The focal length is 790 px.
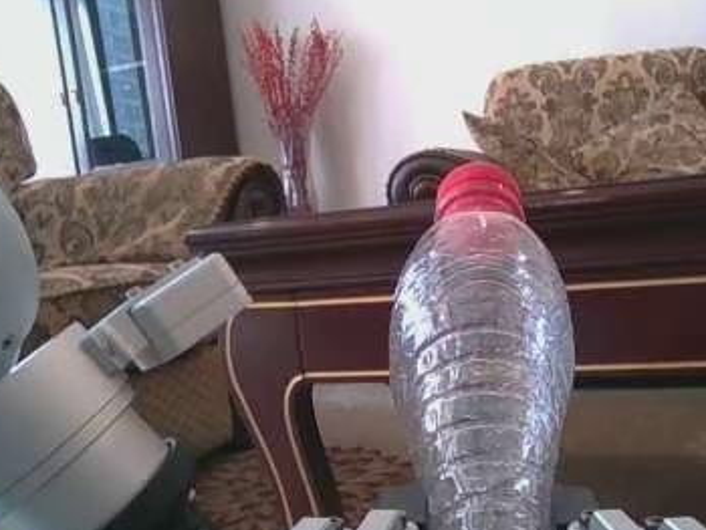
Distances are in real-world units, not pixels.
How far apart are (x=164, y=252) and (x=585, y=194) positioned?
109.7 cm

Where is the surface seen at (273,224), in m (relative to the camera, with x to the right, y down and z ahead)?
(-0.092, -0.047, 0.965)

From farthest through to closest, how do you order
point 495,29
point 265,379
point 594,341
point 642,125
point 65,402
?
1. point 495,29
2. point 642,125
3. point 265,379
4. point 594,341
5. point 65,402

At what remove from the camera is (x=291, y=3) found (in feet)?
10.717

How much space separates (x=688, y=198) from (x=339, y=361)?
1.483 feet

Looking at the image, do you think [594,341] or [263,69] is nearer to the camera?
[594,341]

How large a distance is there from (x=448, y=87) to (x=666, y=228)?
2.326m

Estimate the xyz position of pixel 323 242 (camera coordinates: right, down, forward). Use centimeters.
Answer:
(-3.2, -2.5, 95.0)

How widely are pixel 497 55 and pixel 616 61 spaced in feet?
1.786

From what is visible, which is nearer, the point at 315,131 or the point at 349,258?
the point at 349,258

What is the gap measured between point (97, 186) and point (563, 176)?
3.904ft

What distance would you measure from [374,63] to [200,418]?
1.893 meters

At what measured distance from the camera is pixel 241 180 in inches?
71.50

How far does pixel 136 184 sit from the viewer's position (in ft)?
6.135

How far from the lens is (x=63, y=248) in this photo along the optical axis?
6.153 feet

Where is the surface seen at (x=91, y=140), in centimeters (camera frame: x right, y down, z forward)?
(-101.7, -48.7, 328.5)

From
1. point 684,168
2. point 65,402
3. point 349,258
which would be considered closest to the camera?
point 65,402

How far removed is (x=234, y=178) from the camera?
5.919 ft

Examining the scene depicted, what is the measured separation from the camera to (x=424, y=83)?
10.064 feet

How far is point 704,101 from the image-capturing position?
2.353 meters

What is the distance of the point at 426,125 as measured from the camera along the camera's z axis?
3.080 m

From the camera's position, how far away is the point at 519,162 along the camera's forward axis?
2.151 metres

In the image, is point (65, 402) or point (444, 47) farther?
point (444, 47)
